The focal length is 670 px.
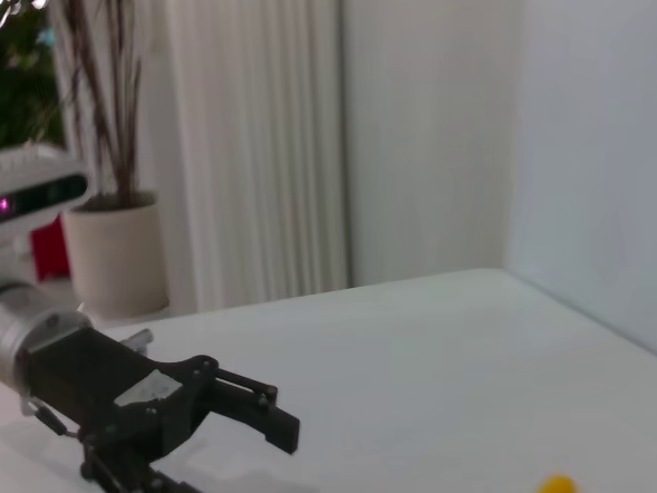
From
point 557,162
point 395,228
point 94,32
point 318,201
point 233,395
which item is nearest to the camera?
point 233,395

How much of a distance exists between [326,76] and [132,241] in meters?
0.995

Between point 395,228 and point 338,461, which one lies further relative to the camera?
point 395,228

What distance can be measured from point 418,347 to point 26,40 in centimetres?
331.7

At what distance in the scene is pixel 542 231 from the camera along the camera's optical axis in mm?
735

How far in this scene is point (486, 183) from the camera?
3.706 ft

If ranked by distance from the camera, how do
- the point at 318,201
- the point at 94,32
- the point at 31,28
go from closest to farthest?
the point at 318,201, the point at 94,32, the point at 31,28

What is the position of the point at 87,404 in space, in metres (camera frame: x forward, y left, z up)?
(0.353, 0.125, -0.082)

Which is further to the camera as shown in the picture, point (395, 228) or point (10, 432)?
point (395, 228)

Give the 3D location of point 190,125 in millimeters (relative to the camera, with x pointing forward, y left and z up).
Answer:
(1730, 353, 309)

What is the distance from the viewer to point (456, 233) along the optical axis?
1269 millimetres

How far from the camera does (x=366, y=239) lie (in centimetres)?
179.6

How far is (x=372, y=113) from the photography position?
5.294ft

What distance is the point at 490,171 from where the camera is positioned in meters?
1.116

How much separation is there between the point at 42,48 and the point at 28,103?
0.928ft

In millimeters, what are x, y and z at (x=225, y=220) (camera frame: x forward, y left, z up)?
(1831, 279, 71)

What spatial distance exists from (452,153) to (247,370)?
75.4 centimetres

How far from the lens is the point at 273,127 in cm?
176.9

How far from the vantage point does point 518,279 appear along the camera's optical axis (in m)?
0.786

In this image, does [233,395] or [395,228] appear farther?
[395,228]

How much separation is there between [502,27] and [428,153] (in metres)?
0.345

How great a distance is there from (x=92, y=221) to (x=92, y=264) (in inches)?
6.42

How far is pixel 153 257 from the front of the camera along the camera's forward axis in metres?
2.378
